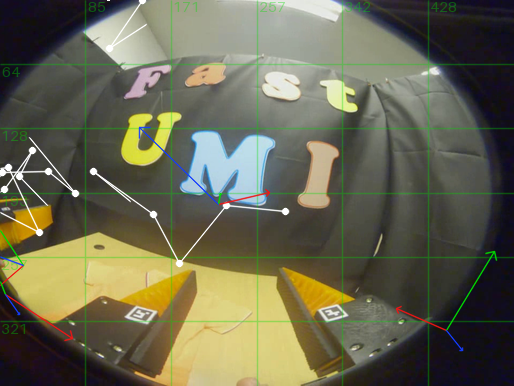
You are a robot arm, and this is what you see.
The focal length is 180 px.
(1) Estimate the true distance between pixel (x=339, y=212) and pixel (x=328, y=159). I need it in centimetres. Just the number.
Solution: 26.2
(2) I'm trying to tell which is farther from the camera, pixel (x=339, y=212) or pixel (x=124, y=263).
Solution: pixel (x=339, y=212)
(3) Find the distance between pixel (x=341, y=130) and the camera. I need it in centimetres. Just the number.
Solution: 69.1
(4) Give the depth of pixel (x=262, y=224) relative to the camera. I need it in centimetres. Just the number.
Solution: 67.6
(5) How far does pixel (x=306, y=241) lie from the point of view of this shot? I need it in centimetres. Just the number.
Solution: 71.2
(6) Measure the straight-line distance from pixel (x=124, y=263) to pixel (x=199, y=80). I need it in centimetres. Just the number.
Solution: 105.1
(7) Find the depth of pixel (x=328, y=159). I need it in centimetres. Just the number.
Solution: 67.2
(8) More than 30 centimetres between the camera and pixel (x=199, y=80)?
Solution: yep
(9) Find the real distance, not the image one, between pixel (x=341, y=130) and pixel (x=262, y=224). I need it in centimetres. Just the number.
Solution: 61.2
